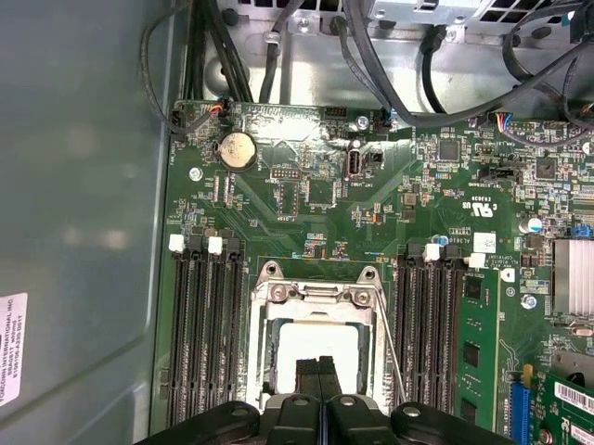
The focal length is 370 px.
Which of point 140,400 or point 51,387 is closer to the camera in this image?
point 51,387

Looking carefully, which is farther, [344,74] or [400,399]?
[344,74]

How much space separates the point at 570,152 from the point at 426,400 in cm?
16.7

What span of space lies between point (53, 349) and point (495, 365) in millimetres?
185

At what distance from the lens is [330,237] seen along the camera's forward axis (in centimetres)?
21.0

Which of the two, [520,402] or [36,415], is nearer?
[36,415]

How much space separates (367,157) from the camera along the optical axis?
8.30 inches

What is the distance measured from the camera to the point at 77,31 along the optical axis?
0.124 m

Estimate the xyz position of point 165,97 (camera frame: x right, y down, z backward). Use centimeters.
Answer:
(-7.3, -7.2, -20.6)

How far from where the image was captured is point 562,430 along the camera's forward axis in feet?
0.572

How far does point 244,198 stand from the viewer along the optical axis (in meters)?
0.211

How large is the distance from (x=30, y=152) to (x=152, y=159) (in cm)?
9.3

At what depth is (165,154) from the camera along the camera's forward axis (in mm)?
209

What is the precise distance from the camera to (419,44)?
232 millimetres

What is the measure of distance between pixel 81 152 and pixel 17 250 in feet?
0.144

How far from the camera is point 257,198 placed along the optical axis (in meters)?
0.211

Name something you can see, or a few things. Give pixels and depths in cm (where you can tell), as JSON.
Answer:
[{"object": "slanted wire", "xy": [390, 343]}, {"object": "cpu cover", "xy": [316, 295], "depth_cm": 20.2}]

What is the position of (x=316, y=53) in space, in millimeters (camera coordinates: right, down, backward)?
(14, -109, -231)
